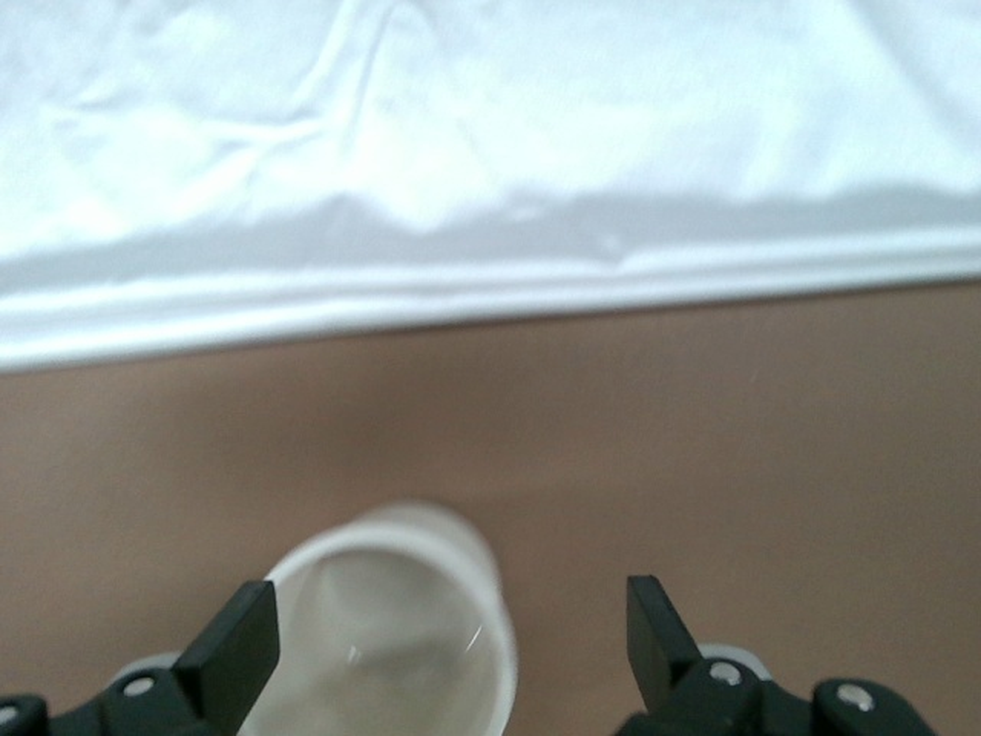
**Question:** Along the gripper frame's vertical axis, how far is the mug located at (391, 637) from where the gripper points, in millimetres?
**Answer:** down 77 millimetres

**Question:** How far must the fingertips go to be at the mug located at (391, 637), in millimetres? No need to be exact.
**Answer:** approximately 135 millimetres

